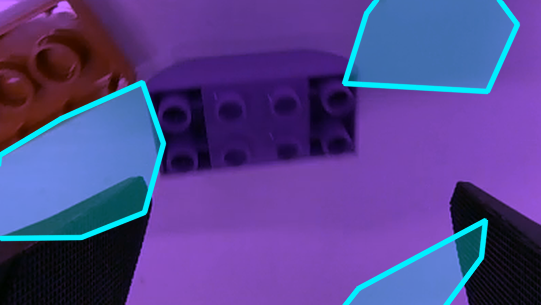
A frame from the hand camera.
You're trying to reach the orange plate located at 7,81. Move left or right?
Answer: left
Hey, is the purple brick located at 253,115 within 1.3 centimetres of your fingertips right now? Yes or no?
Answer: no
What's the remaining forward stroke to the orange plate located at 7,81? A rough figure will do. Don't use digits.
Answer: three centimetres
